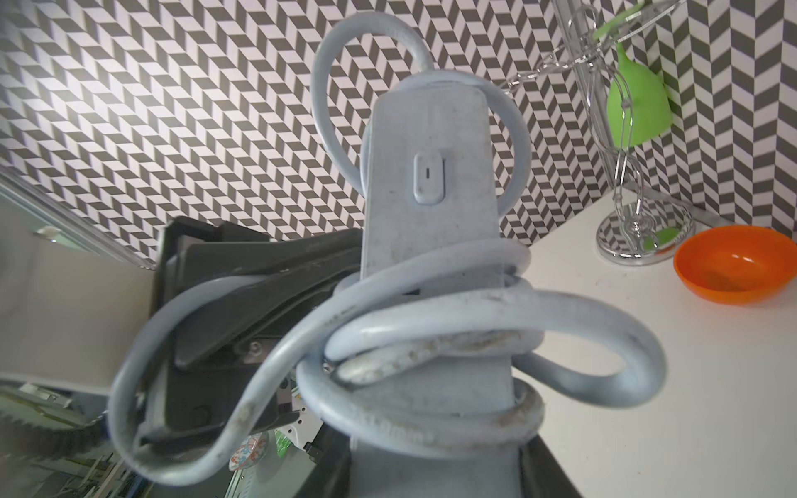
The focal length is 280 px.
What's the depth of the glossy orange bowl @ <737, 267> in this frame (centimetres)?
around 38.1 centimetres
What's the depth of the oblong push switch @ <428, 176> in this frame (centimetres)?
around 8.4 centimetres
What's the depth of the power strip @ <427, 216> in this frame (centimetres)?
around 8.2 centimetres
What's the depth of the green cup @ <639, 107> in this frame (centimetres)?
around 42.3 centimetres
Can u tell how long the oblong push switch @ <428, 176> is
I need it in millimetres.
around 17 millimetres
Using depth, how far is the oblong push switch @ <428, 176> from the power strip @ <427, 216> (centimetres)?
around 1.2 centimetres
